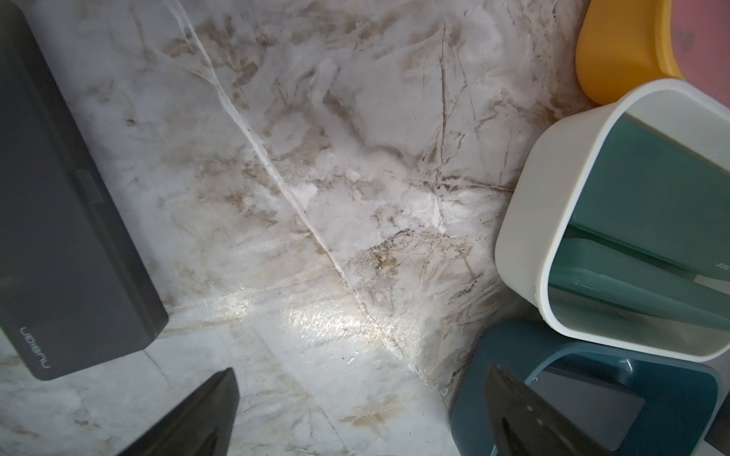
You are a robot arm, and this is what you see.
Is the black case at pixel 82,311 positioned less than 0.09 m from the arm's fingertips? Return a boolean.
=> False
